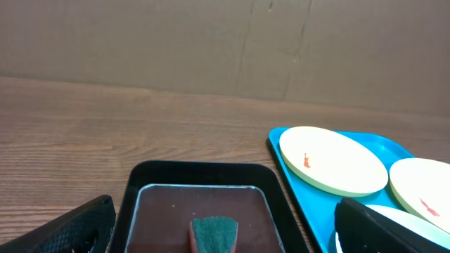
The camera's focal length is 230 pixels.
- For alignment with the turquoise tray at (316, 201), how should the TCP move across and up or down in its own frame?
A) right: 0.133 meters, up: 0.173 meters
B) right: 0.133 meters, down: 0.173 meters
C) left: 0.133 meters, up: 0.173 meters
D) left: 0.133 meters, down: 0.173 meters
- B
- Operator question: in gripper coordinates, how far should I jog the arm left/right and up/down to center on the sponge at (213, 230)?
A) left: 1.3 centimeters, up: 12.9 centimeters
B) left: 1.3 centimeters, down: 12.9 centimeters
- B
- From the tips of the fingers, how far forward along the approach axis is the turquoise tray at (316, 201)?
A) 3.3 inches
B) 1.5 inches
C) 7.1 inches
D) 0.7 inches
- C
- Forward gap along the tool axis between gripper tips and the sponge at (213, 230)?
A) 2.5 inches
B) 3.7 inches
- B
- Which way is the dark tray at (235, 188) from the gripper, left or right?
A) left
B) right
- B
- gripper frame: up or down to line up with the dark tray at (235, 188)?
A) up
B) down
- B
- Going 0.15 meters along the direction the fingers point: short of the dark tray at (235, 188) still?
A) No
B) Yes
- B
